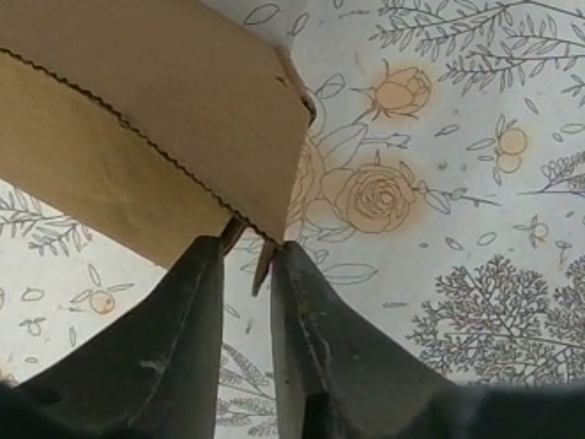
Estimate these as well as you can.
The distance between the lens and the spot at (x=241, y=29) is 24 cm.
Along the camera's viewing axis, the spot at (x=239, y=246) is 28 cm out.
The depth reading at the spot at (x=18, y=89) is 16 cm.
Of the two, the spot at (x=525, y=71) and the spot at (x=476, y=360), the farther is the spot at (x=476, y=360).
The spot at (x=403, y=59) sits 26 cm from the camera.
